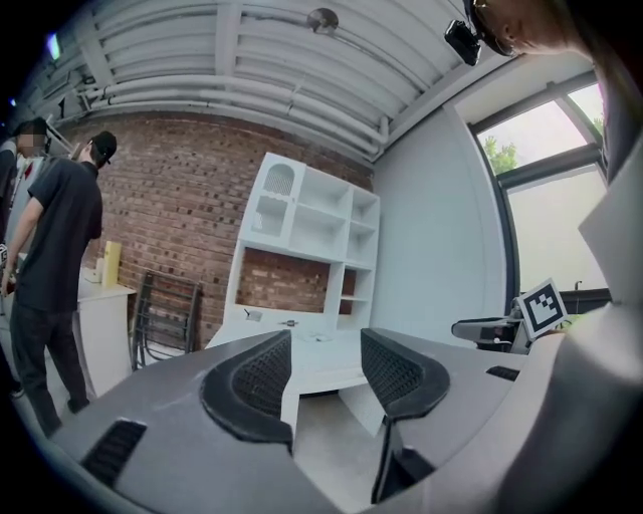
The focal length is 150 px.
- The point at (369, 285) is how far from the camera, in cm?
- 117.1 cm
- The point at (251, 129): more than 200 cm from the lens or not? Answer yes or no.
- No
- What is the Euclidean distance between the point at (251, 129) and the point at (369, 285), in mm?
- 1881 mm
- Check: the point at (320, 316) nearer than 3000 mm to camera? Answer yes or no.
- Yes
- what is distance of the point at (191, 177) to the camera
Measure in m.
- 0.951 m
